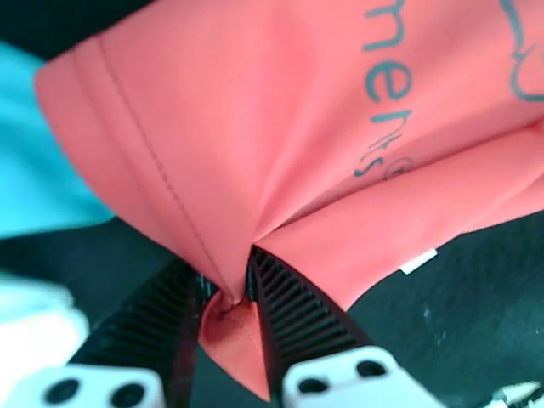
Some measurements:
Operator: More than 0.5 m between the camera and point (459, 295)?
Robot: no
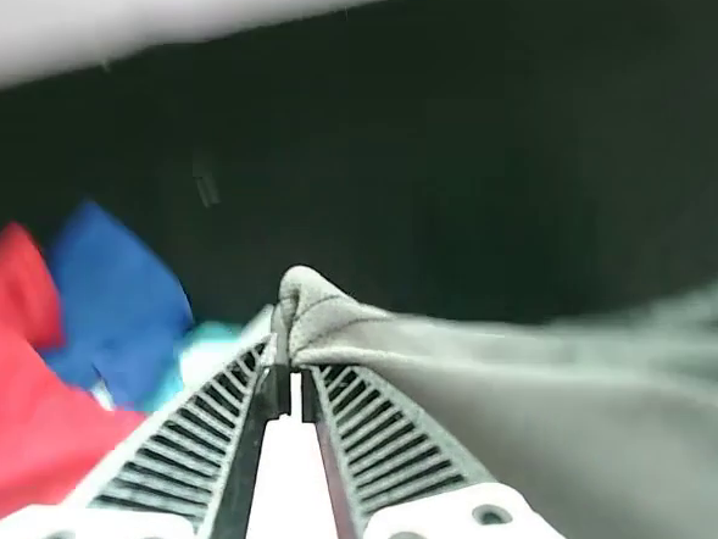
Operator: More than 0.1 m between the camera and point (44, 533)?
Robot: no
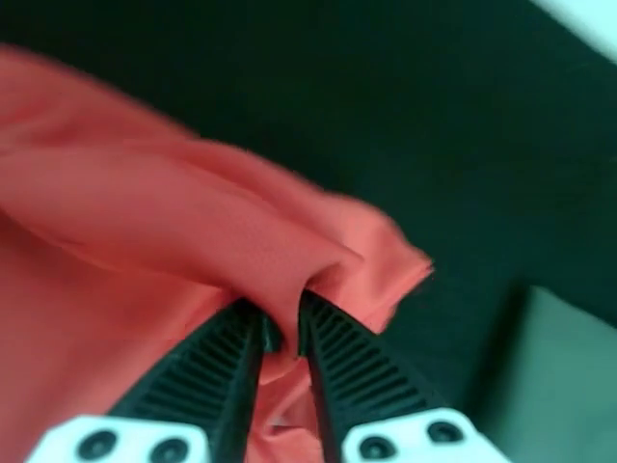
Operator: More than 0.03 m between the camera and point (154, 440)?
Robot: yes
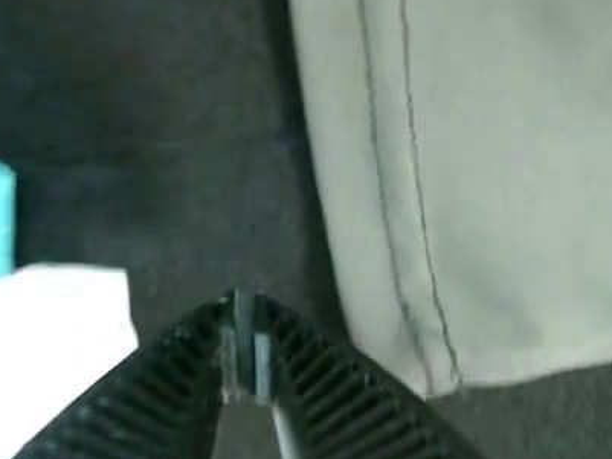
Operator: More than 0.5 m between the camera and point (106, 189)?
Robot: no
